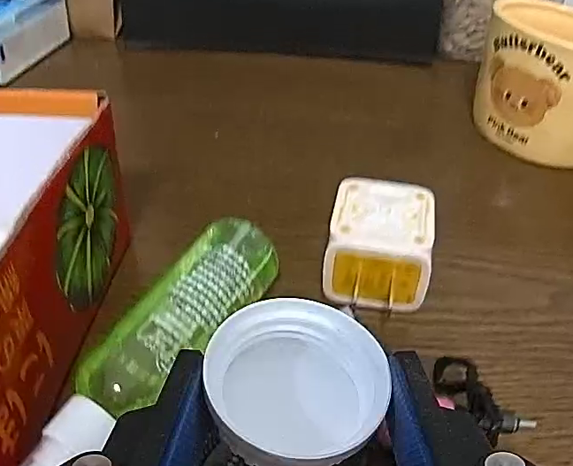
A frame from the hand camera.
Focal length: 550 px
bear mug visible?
yes

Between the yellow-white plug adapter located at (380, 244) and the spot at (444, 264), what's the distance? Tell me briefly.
About 5 centimeters, straight-line.

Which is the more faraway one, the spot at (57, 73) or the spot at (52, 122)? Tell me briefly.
My answer is the spot at (57, 73).

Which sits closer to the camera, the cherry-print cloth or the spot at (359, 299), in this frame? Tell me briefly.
I don't see any cherry-print cloth in this image.

